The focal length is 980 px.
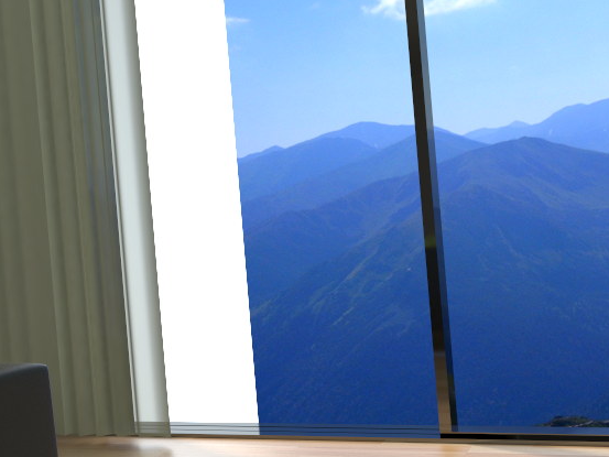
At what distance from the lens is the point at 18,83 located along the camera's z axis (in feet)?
13.1

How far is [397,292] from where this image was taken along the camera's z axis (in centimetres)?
977

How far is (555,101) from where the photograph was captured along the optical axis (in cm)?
942

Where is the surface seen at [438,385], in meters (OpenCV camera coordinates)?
(0.48, 0.57, 3.59)

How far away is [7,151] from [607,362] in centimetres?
684

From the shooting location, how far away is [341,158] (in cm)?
979

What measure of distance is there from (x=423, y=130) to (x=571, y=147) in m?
6.17

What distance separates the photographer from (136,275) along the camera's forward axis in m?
3.82

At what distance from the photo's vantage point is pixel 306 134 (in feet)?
32.0

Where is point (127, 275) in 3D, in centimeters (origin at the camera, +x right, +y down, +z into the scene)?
(-70, 19, 382)

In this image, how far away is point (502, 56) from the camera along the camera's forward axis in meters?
9.53

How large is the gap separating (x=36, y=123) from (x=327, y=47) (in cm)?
612

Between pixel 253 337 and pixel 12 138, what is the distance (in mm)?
5852

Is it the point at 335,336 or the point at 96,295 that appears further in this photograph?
the point at 335,336

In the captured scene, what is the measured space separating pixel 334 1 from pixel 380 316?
124 inches

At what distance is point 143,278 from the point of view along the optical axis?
383 centimetres

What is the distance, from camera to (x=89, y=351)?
12.8ft

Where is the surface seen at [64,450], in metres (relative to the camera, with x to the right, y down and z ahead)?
(-0.95, 0.88, 3.80)

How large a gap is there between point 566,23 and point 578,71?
18.0 inches

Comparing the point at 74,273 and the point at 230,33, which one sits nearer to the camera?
the point at 74,273

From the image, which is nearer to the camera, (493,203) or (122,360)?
(122,360)
